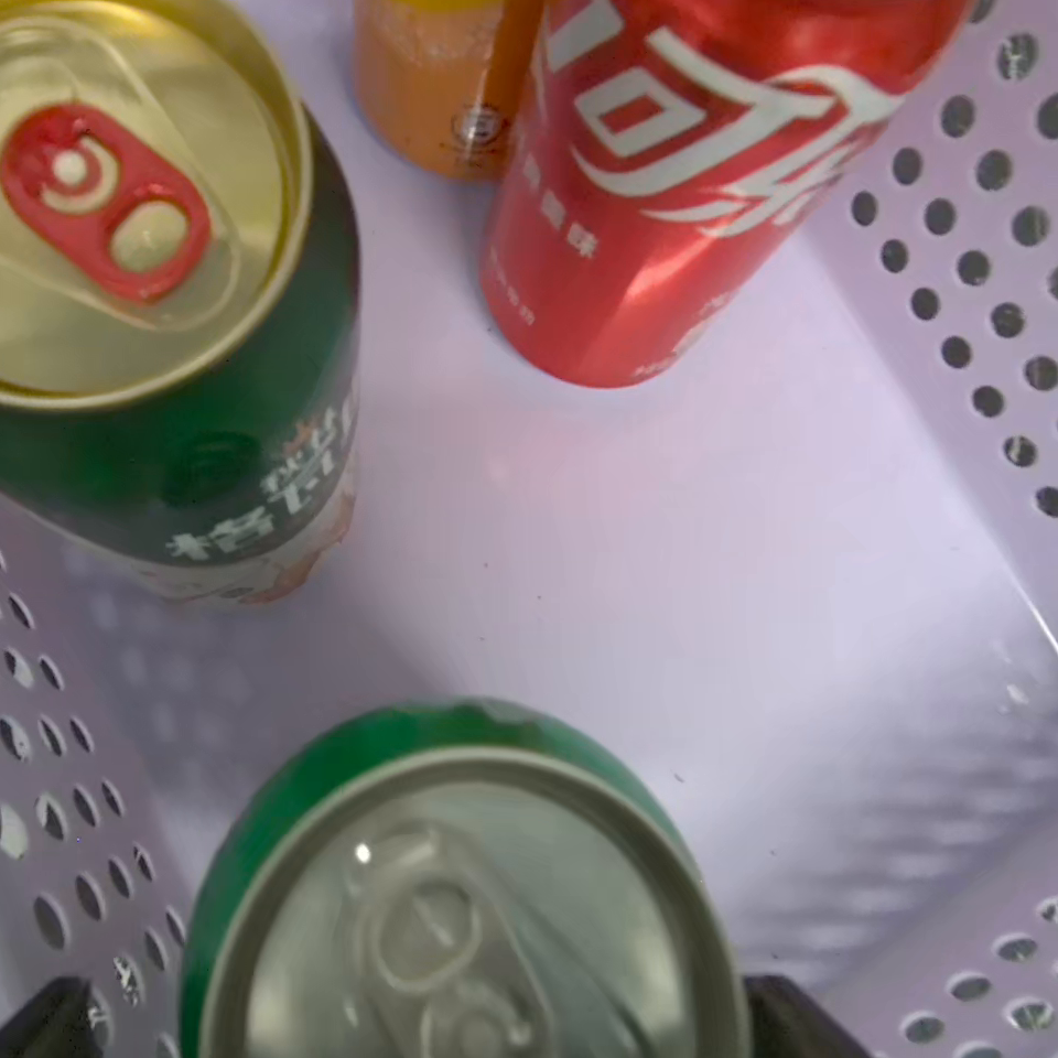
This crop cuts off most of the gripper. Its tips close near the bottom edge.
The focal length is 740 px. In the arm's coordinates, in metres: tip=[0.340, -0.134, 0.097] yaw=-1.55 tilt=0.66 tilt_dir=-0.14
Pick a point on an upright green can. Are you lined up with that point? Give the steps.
Upright green can: at (454, 1018)
Going straight down, the gripper lands at: (425, 1016)
Offset right in the picture ≈ 0.001 m
Offset up in the picture ≈ 0.006 m
Picture right, in the arm's axes = (cos(yaw), sin(yaw)) = (cos(-1.55), sin(-1.55)) = (0.021, -1.000)
Picture up, in the arm's axes = (-sin(yaw), cos(yaw)) = (1.000, 0.021)
Move = offset right × picture right + offset up × picture up = 0.001 × (0.021, -1.000) + 0.006 × (1.000, 0.021) = (0.006, -0.001) m
Target = tip + move = (0.340, -0.134) + (0.006, -0.001) = (0.346, -0.135) m
Length of the move = √(0.006² + (-0.001)²) = 0.006 m
Lined up (within 0.02 m)? 0.006 < 0.02, so yes
